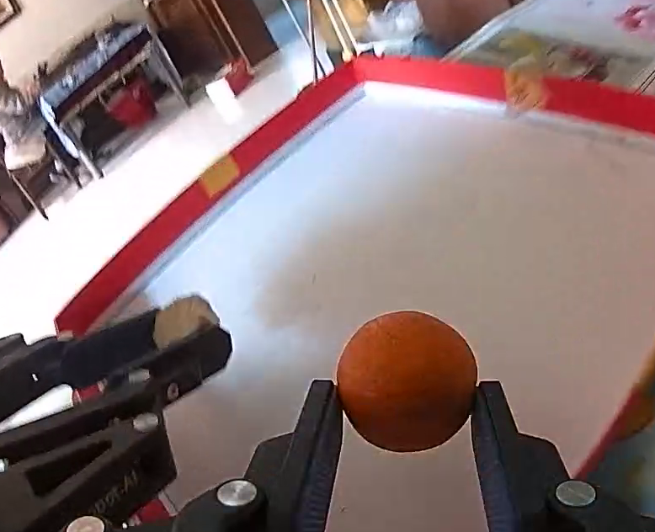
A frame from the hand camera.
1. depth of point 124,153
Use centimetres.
Somewhere near 356.7 cm.
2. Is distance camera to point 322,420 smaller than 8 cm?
no
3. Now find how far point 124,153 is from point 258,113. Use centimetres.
Roughly 135.3 cm.
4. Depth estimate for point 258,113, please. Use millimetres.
Around 2809 mm.
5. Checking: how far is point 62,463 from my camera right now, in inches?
4.6 in or so.
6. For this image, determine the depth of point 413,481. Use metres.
That's 0.149 m.
